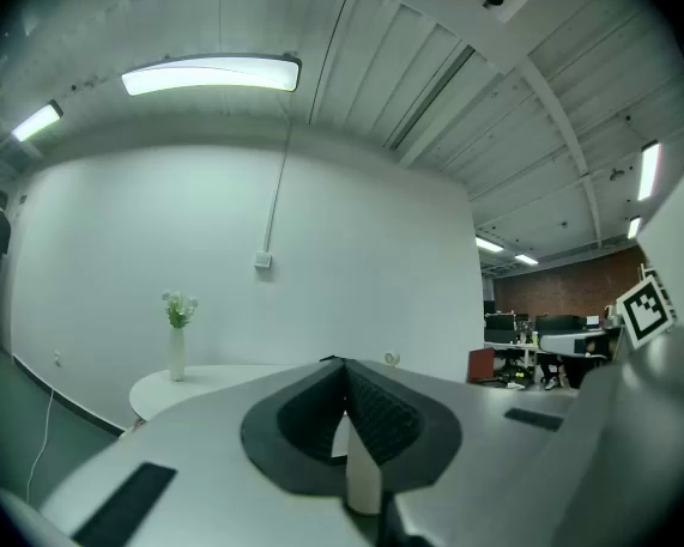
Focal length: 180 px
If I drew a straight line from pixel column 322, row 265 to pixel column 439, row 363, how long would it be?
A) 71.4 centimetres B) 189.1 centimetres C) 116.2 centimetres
C
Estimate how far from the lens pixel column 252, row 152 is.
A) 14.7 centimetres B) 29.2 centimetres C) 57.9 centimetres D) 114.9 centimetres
D
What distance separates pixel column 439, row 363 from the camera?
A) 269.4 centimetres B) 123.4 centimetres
B
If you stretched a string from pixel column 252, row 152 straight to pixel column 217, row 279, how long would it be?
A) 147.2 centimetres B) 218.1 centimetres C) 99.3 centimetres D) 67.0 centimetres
C
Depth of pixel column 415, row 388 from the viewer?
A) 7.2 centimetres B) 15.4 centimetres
A
